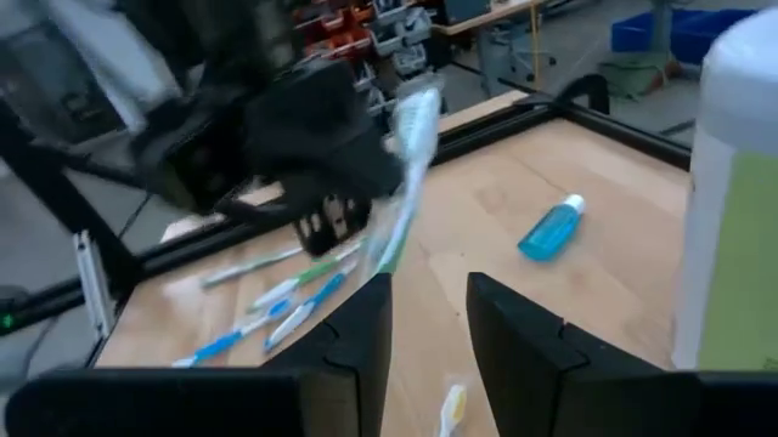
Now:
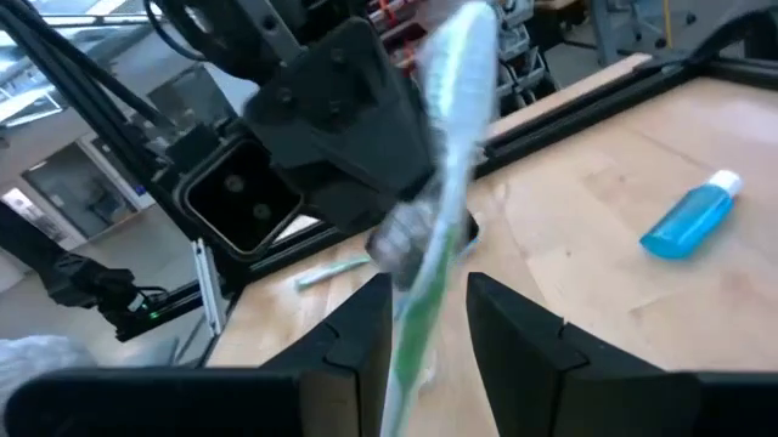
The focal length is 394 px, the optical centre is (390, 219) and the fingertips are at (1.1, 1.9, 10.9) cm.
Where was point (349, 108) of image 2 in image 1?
[327, 122]
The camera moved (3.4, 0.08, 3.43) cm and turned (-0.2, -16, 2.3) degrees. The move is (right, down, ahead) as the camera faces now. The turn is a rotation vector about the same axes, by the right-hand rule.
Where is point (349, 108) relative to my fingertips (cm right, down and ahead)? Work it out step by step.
In image 1: (327, 122)
Lens distortion: small
Without the rotation = (327, 122) rotated by (0.2, 16, -2.3) degrees = (434, 122)
Parallax in x = 434 - 349 = 85 px
Pixels from centre = 434 - 390 = 44 px
Depth = (focal length × move right - pixels from centre × move ahead) / parallax = (394 × 3.4 - 44 × 3.43) / 85 = (1339.6 - 150.92) / 85 = 1188.68 / 85 = 14.0 cm
Right of the camera = (x - centre x) × depth / focal length = (349 - 390) × 14.0 / 394 = -1.5 cm
Down from the camera = (y - centre y) × depth / focal length = (108 - 219) × 14.0 / 394 = -3.9 cm
From the fingertips = (right, down, depth) - fingertips = (-1.5, -3.9, 14.0) - (1.1, 1.9, 10.9) = (-2.6, -5.8, 3.1) cm
Between the fingers? no
